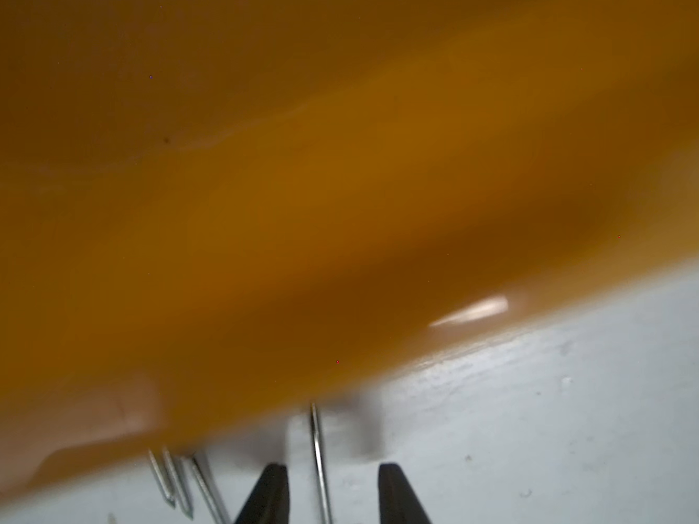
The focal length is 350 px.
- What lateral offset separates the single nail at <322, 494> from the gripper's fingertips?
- Approximately 5 millimetres left.
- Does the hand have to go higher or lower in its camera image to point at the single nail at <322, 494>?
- Head down to aim at the single nail at <322, 494>.
